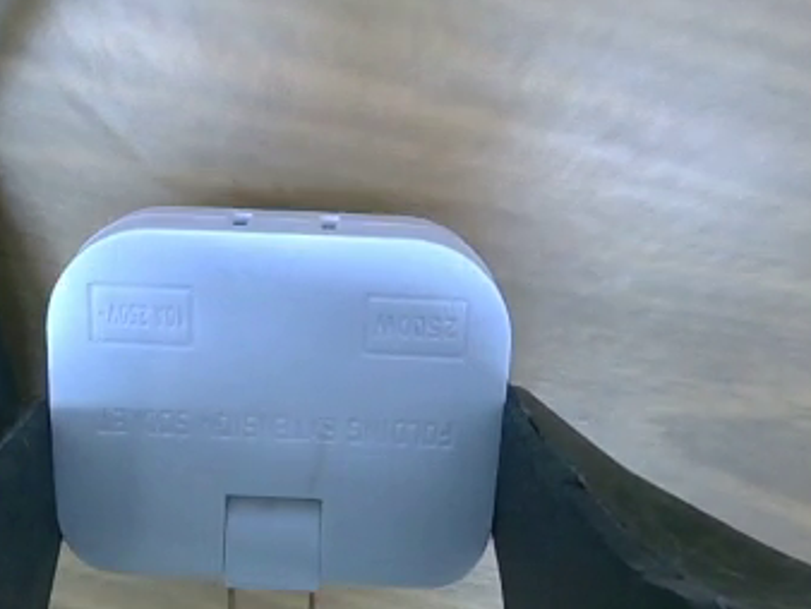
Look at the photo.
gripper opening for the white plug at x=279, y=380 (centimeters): 6
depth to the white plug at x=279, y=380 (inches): 5
